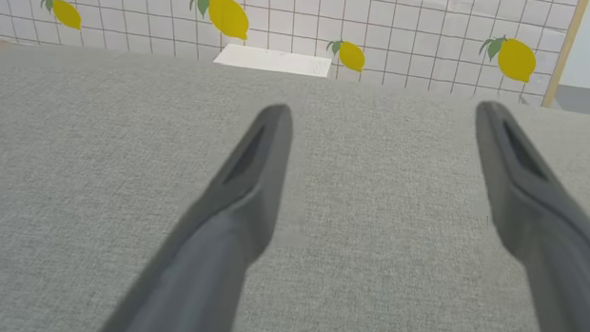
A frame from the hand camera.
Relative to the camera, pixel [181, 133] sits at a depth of 35 cm.
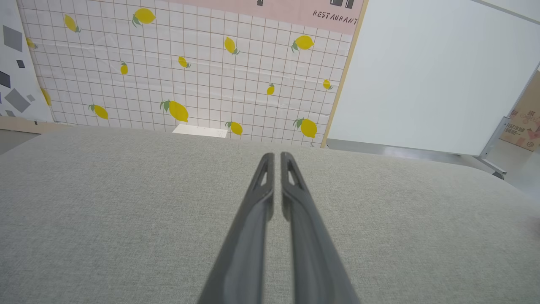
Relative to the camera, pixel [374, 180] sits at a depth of 37 cm.
